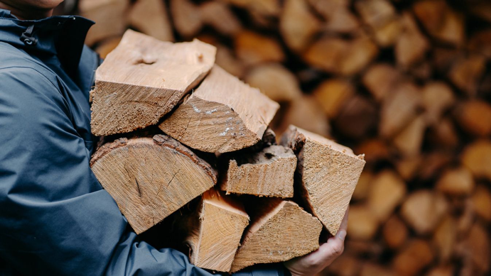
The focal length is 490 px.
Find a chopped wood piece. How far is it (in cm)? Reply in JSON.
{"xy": [150, 177], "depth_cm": 55.5}
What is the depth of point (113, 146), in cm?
54.7
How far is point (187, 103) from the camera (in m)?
0.546
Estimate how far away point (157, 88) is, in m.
0.538
